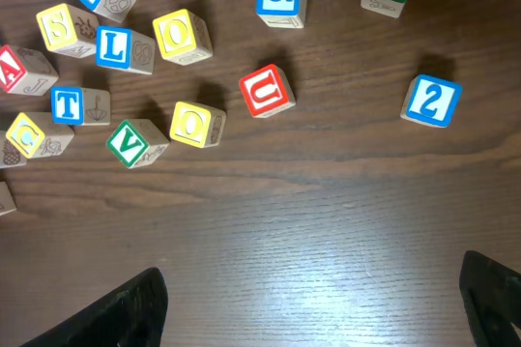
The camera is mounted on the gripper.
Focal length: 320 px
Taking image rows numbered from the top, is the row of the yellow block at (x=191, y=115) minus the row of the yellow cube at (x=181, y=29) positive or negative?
Positive.
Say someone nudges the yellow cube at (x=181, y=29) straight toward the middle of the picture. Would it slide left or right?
Right.
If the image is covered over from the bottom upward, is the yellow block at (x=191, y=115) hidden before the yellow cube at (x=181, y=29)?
Yes.
